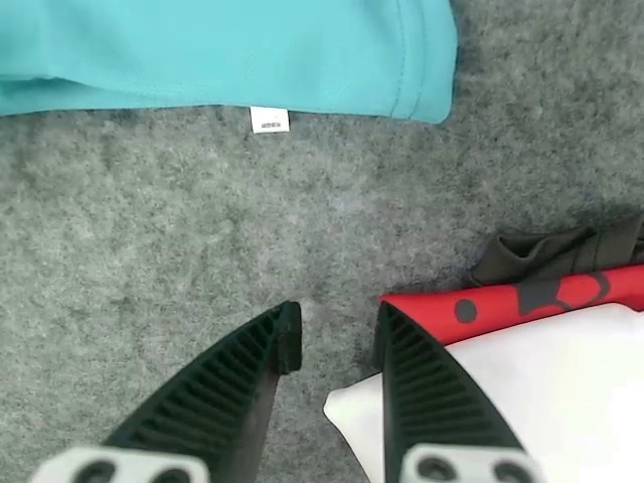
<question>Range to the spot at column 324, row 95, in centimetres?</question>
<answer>14.4 cm</answer>
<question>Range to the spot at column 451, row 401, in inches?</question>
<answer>3.6 in</answer>
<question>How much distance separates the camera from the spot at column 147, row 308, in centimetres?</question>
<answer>19.7 cm</answer>
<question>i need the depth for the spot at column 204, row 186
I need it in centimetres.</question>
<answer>18.2 cm</answer>
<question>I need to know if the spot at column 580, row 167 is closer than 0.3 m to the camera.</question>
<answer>yes</answer>
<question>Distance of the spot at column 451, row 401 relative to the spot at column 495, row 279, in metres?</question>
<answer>0.102 m</answer>
